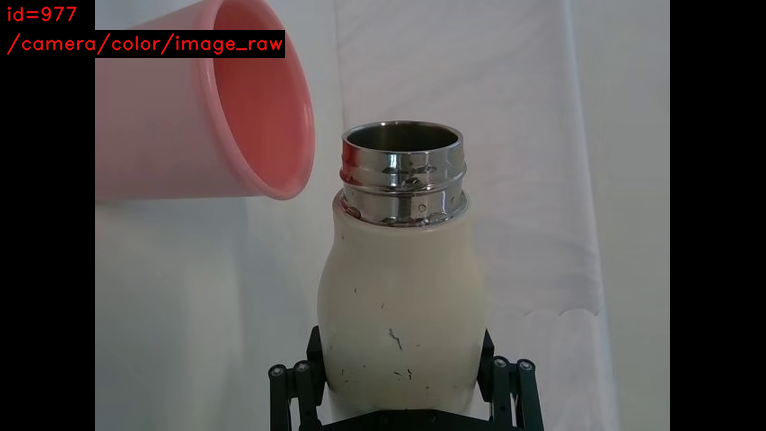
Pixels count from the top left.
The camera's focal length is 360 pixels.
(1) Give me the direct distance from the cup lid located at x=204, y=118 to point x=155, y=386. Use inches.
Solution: 5.2
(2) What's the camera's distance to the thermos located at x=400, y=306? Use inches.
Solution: 4.6
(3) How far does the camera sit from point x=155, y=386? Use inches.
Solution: 6.1
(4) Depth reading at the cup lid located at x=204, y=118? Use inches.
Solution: 3.5
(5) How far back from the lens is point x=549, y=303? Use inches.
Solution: 16.0
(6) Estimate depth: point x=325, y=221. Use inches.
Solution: 14.9
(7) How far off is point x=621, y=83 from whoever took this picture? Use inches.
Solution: 18.3
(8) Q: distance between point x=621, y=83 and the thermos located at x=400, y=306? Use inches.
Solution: 20.1
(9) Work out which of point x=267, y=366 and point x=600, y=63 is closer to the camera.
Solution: point x=267, y=366
